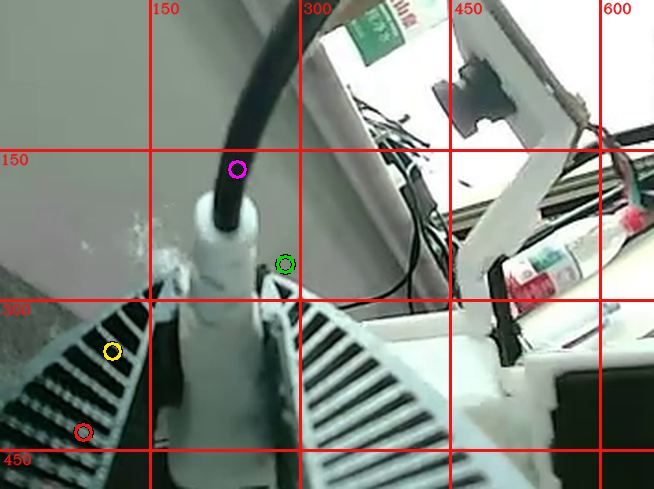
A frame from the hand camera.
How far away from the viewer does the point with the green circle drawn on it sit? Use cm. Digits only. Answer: 71.1
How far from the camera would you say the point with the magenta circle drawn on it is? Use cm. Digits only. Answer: 10.7
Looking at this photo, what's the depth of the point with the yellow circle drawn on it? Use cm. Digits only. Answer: 11.0
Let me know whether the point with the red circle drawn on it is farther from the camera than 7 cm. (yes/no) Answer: Yes
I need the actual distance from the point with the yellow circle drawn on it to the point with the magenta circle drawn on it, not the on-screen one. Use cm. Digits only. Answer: 3.0
